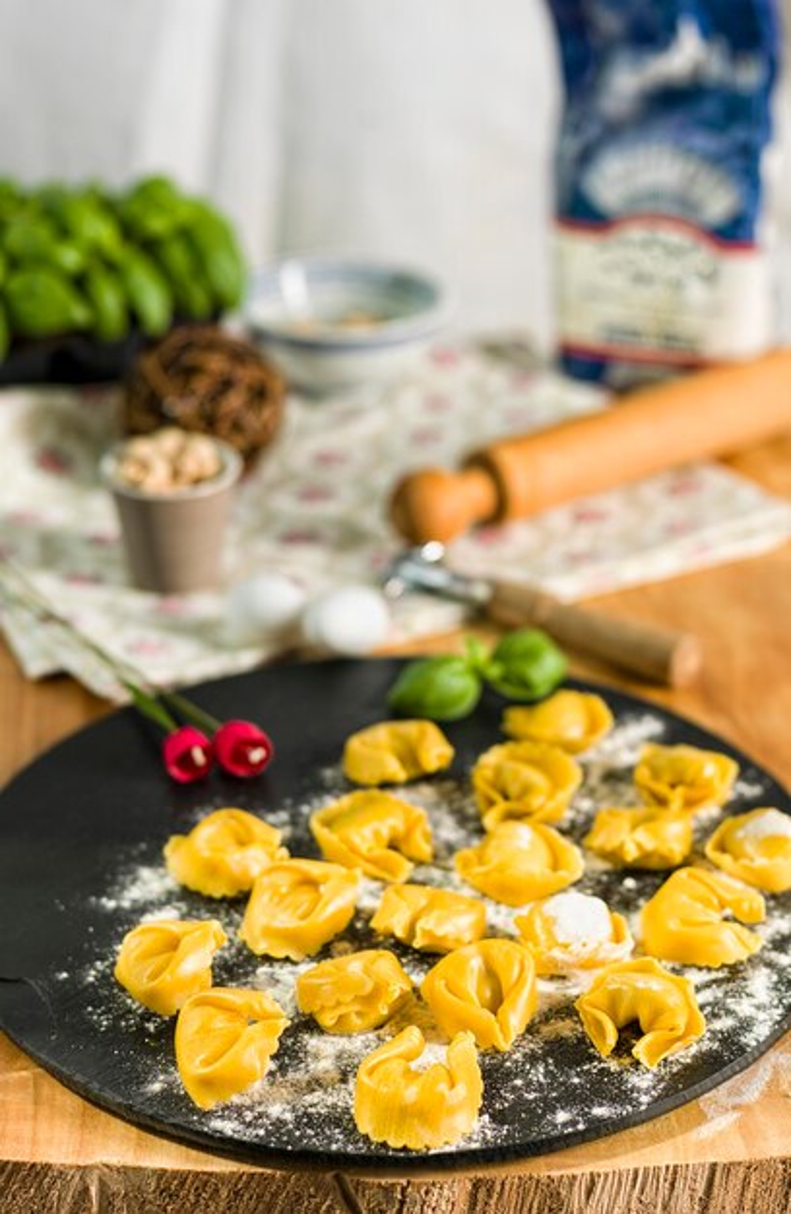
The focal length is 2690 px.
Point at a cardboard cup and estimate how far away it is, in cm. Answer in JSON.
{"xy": [175, 526], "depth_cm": 132.8}
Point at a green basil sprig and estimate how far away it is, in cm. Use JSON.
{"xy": [474, 670], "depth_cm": 123.7}
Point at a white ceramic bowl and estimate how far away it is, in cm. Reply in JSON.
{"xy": [344, 320], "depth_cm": 159.0}
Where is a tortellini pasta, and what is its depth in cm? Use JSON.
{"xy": [642, 1007], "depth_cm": 102.4}
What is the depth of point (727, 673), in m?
1.29
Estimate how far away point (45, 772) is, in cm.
118.2
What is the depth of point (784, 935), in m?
1.08
